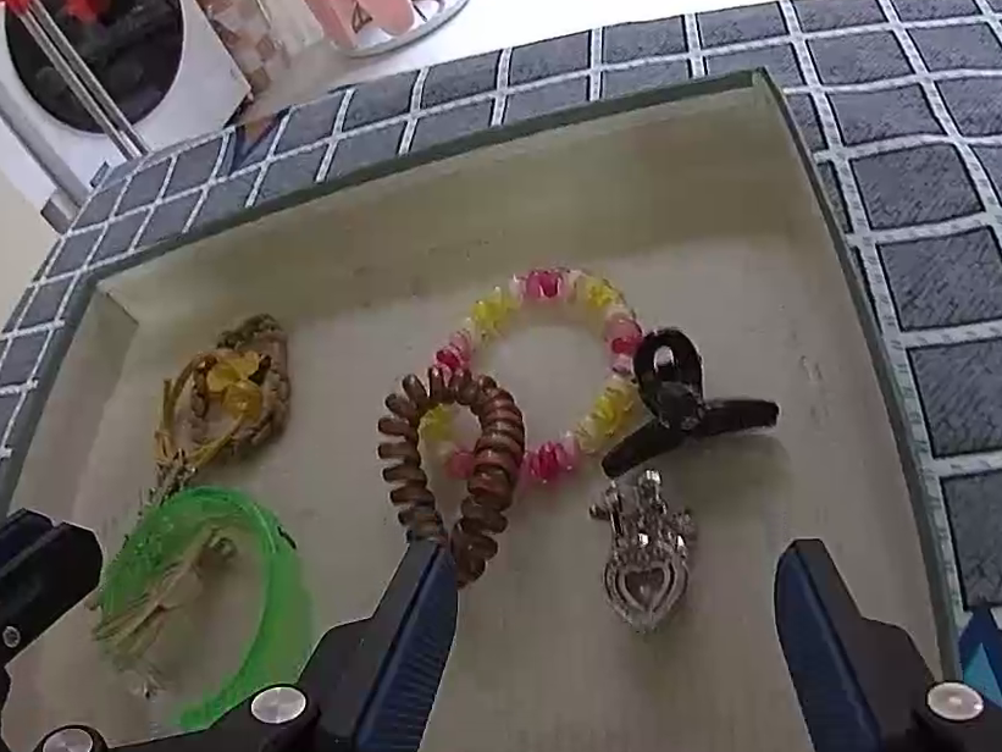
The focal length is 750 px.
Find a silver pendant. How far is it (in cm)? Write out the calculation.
Pixel: (648, 564)
Opposite edges: (636, 478), (660, 624)
Size in the image = √((660 − 636)² + (624 − 478)²) = 148 px
True size ≈ 3.5 cm
Depth = focal length × true size ÷ size in the image = 750 × 3.5 ÷ 148 = 17.7 cm
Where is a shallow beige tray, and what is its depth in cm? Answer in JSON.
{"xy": [581, 746], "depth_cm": 15.0}
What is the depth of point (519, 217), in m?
0.244
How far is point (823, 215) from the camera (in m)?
0.183
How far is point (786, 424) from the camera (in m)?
0.184
